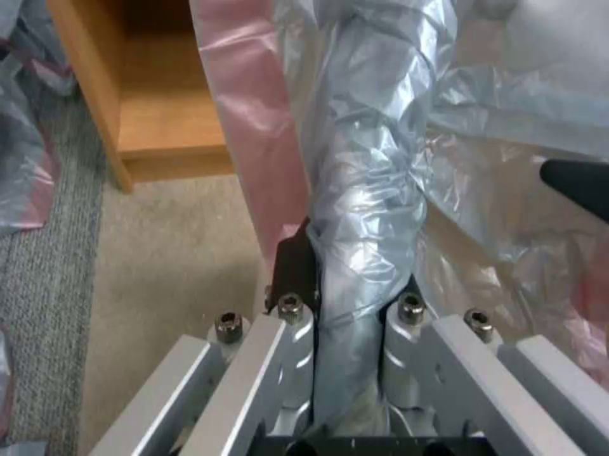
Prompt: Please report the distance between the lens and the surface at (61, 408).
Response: Around 35.6 cm.

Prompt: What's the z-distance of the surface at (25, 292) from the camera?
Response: Looks like 39.7 cm.

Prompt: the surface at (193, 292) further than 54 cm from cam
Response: no

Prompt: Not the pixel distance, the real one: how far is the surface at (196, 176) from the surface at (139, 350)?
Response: Around 21.3 cm, point to point.

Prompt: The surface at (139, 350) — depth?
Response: 39.3 cm.

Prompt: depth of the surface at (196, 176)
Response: Somewhere near 50.0 cm.

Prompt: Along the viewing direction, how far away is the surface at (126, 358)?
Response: Depth: 38.6 cm.

